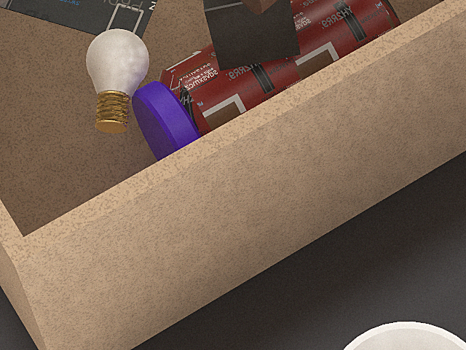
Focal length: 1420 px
the bulb at pixel x=116, y=76 z distance from camera:
71.2 centimeters
pixel x=238, y=63 depth (from camera):
70.9 centimeters
depth to pixel x=202, y=125:
70.6 centimeters
measured depth of pixel x=81, y=328:
65.8 centimeters
